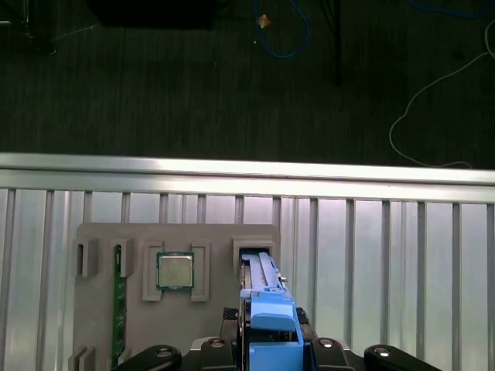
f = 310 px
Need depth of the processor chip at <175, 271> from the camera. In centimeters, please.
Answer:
29.7 centimeters.
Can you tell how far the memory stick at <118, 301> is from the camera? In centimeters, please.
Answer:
29.1 centimeters.
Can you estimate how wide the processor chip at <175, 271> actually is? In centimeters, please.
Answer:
3.5 centimeters.
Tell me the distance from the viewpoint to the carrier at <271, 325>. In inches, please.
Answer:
4.8 inches.
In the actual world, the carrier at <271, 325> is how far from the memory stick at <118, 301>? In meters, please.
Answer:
0.221 meters.
